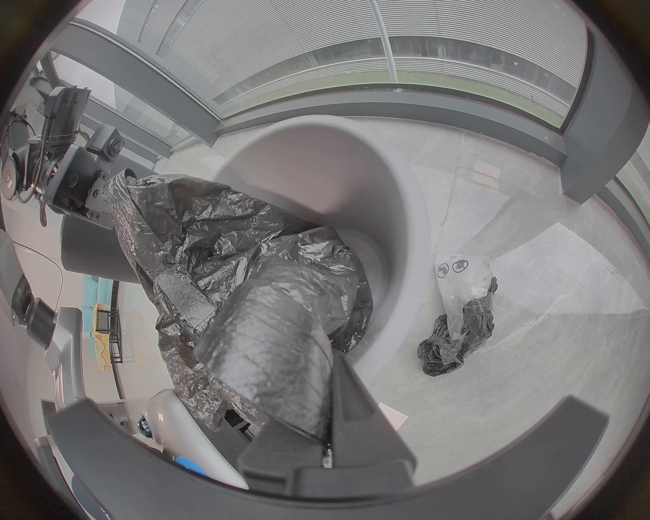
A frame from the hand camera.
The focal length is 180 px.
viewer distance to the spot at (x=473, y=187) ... 0.263 m.
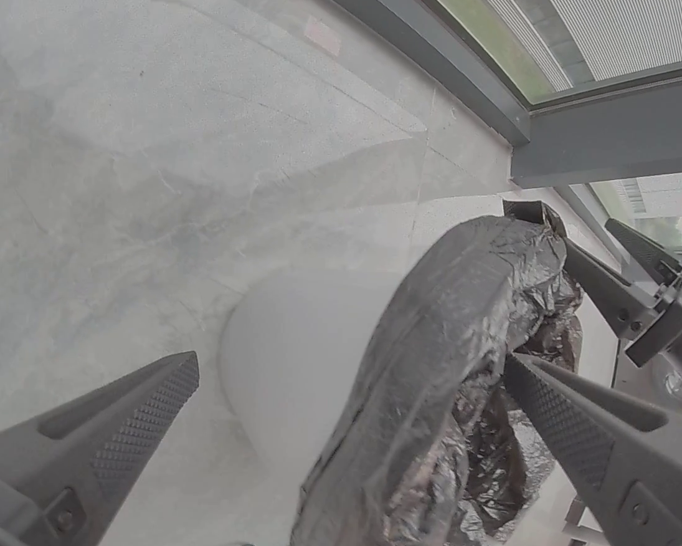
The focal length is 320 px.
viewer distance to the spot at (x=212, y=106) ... 0.276 m.
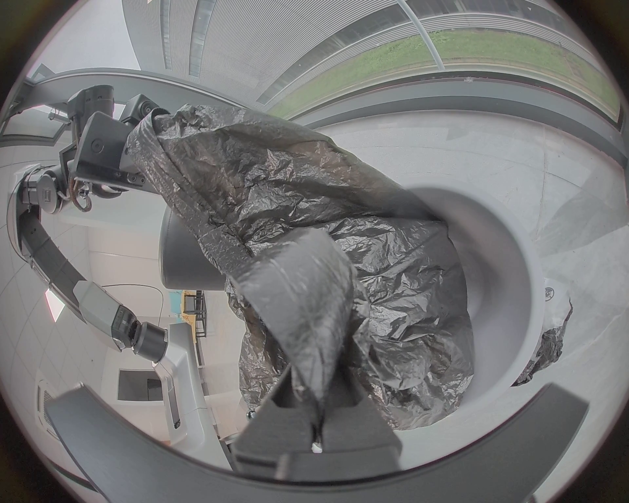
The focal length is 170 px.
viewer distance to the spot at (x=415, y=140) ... 0.344 m.
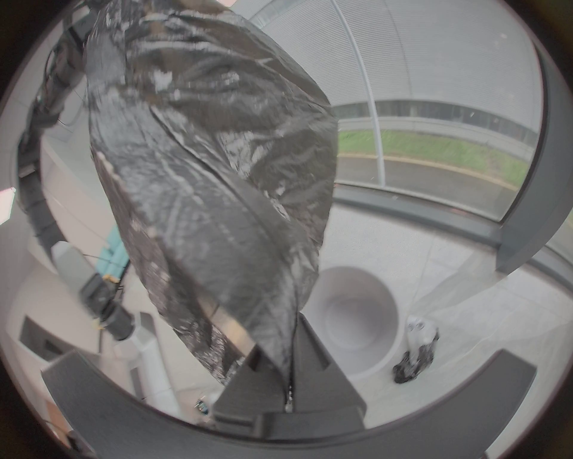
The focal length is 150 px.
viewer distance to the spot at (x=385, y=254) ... 0.485 m.
